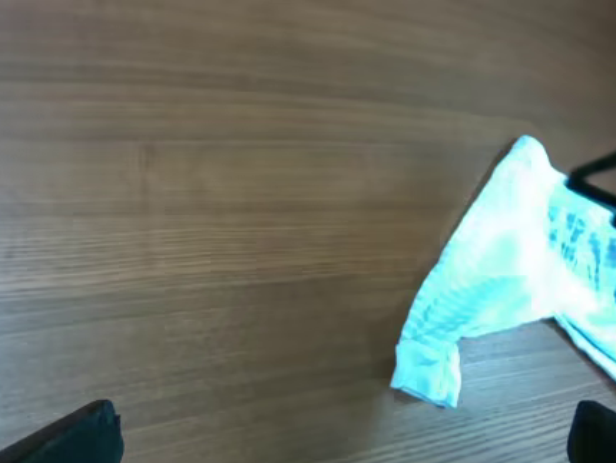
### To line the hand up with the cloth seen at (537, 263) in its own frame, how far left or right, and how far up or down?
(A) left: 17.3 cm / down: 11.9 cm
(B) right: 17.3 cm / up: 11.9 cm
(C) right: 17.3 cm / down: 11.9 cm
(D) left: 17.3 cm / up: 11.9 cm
C

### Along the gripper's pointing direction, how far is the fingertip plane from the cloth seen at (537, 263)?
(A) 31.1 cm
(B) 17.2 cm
A

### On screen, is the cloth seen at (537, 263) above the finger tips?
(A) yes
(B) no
A

